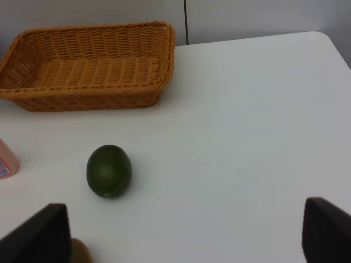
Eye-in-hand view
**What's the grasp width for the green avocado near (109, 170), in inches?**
approximately 2.3 inches

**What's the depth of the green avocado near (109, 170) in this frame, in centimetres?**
approximately 40.8 centimetres

